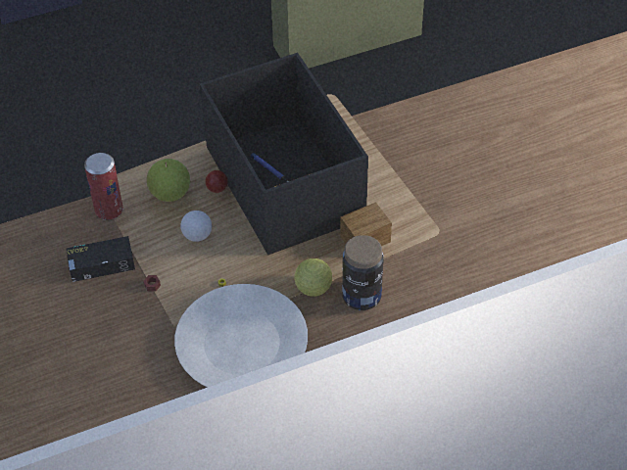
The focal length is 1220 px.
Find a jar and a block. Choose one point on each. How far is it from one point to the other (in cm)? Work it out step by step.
Jar: pixel (362, 272), depth ≈ 204.8 cm
Block: pixel (366, 224), depth ≈ 219.0 cm
Difference in the image plane ≈ 8.3 cm
Depth difference = 219.0 - 204.8 = 14.2 cm
Distance = sqrt(difference in the image plane^2 + depth difference^2) = sqrt(8.3^2 + 14.2^2) = 16.4 cm
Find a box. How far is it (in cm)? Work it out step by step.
Position in the image: (100, 258)
Edge pixels: (69, 265), (131, 252)
Apparent size = sqrt((131 - 69)^2 + (265 - 252)^2) = 63 px
True size ≈ 11.2 cm
Depth = focal length * true size / apparent size = 1220 * 11.2 / 63 = 216.9 cm
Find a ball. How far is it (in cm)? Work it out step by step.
Position in the image: (313, 277)
Edge pixels: (313, 258), (313, 296)
Apparent size = 296 - 258 = 38 px
True size ≈ 6.5 cm
Depth = focal length * true size / apparent size = 1220 * 6.5 / 38 = 208.7 cm
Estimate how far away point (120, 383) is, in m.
2.048
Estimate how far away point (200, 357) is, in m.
2.068
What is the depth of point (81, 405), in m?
2.021
